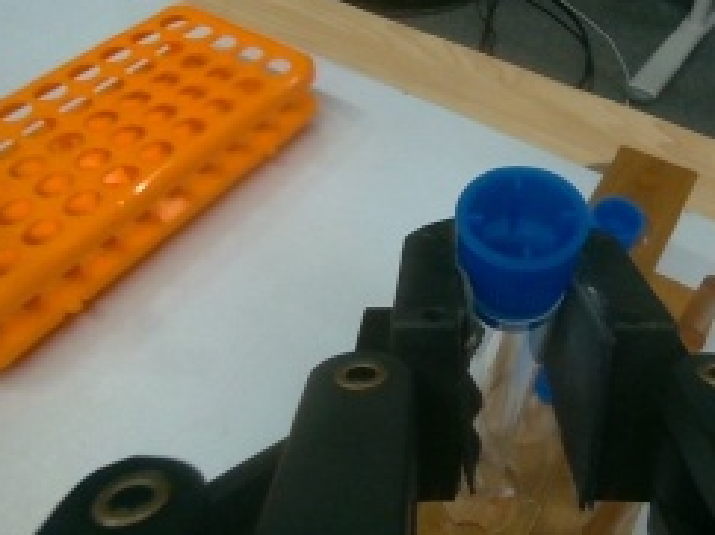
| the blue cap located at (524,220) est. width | 1.5 cm |
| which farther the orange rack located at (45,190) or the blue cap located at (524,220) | The orange rack |
